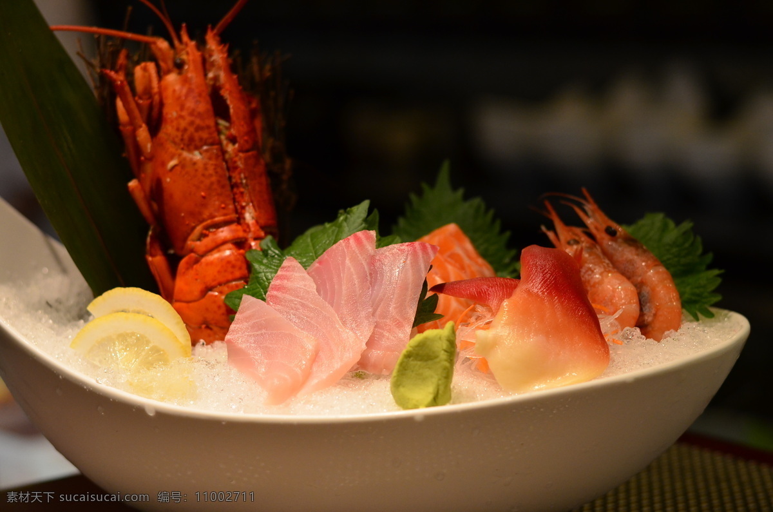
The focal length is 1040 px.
The cooked shrimp located at (635, 271) measures 1.7 cm across.
The longest side of the lemon slice located at (128, 341) is approximately 5.2 cm.
The vector from the shiso leaf located at (306, 249) to the lemon slice located at (128, 341) has a length of 10.3 cm.
